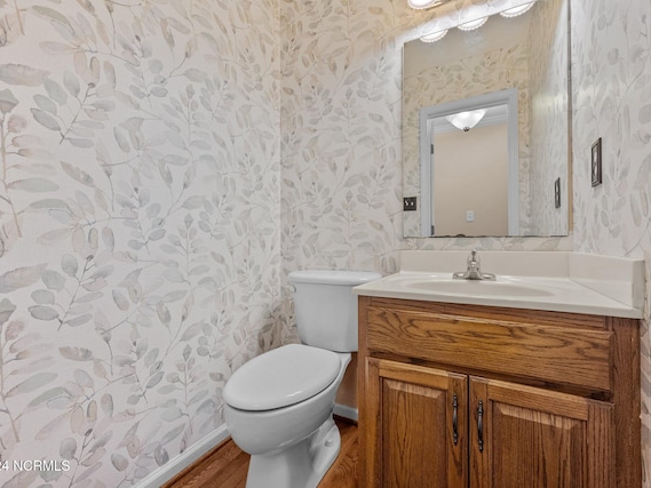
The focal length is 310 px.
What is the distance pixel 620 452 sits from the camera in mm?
682

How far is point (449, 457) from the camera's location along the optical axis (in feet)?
2.80

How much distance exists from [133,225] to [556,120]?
5.44 feet

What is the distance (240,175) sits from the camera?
1.52m

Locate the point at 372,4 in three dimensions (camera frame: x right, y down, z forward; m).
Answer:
(0.24, -1.22, 1.54)

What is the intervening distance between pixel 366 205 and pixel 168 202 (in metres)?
0.90

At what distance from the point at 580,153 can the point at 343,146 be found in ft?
3.28

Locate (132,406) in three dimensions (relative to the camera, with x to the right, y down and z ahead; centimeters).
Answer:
(-67, 57, 108)

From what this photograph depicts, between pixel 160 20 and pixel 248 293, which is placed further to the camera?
pixel 248 293

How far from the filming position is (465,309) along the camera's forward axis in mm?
864

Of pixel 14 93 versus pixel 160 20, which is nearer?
pixel 14 93

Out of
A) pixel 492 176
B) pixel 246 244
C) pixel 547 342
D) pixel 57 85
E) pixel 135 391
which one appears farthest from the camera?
pixel 246 244

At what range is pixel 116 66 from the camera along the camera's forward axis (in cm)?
103

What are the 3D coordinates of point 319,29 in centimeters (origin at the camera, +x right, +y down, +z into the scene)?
(-3, -118, 168)

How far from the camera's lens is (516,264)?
1.25 m

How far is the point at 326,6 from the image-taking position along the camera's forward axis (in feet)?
5.44

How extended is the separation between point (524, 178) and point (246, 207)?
1.27 metres

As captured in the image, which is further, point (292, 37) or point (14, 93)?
point (292, 37)

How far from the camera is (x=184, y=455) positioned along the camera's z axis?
1258 mm

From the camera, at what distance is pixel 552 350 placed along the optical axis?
75 centimetres

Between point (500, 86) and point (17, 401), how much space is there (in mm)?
1969

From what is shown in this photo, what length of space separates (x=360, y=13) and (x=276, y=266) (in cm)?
142

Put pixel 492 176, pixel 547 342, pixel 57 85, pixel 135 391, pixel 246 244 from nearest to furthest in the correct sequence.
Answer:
pixel 547 342, pixel 57 85, pixel 135 391, pixel 492 176, pixel 246 244
